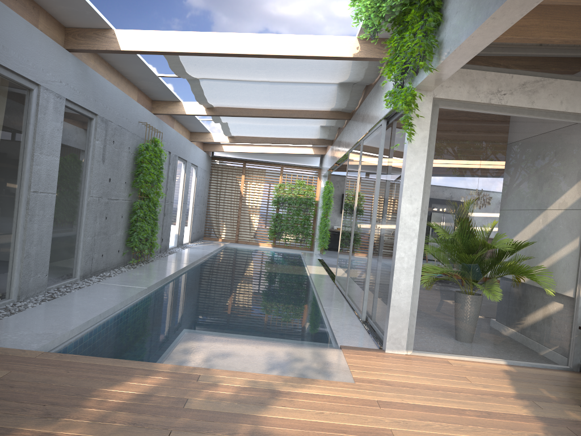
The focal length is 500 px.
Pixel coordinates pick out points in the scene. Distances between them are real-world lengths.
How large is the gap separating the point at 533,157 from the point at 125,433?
15.0ft

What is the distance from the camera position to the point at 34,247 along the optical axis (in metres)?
5.97

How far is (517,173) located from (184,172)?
414 inches

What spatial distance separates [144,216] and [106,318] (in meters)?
4.12

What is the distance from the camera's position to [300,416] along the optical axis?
3.32 metres

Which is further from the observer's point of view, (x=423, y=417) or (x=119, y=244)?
(x=119, y=244)

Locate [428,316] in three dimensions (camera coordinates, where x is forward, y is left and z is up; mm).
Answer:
(5228, -1430, -1023)

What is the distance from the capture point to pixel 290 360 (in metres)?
4.55

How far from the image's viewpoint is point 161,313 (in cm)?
625

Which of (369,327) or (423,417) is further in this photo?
(369,327)

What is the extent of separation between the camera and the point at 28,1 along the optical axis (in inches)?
215

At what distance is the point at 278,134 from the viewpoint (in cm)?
1384

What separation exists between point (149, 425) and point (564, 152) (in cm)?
471

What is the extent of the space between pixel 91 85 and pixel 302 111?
15.4ft

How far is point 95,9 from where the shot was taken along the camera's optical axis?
5.81 metres

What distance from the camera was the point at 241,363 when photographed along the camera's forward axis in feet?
14.2

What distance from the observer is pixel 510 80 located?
5147 millimetres

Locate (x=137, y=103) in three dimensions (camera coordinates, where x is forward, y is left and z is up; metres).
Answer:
(9.24, 2.82, 2.10)

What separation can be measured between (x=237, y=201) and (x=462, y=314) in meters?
14.1

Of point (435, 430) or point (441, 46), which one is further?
point (441, 46)

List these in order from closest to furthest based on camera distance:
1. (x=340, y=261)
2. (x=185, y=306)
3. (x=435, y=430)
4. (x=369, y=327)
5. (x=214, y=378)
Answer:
(x=435, y=430) < (x=214, y=378) < (x=369, y=327) < (x=185, y=306) < (x=340, y=261)

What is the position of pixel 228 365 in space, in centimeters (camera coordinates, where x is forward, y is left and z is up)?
(423, 52, -124)

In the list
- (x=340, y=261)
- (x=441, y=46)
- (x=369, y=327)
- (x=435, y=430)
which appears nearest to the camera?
(x=435, y=430)
